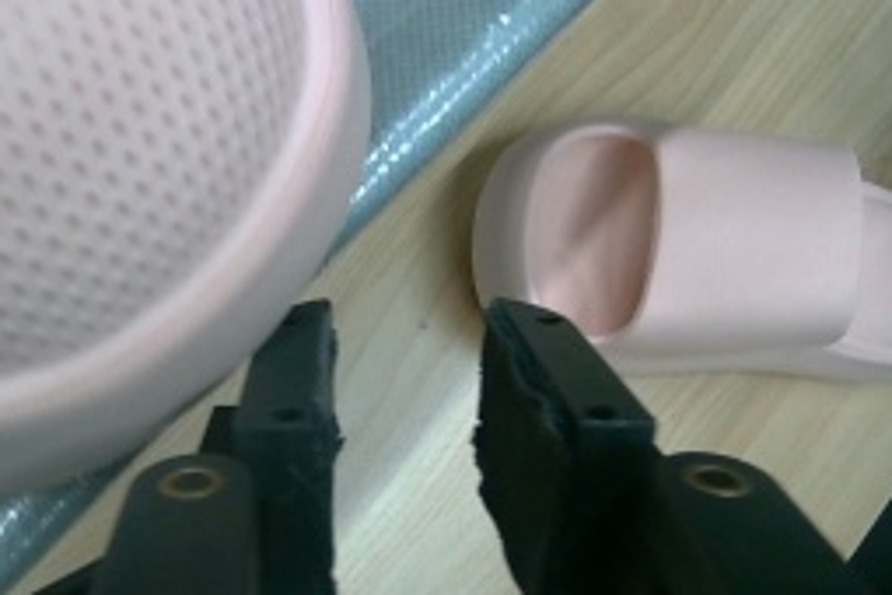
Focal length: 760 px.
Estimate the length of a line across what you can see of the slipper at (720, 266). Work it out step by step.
Real span ≈ 9.6 cm
Edge pixels: (718, 370), (723, 132)
Span in the image = √((723 - 718)² + (370 - 132)²) = 238 px
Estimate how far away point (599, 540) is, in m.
0.081
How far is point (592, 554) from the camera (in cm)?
8.2
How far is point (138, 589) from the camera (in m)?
0.064
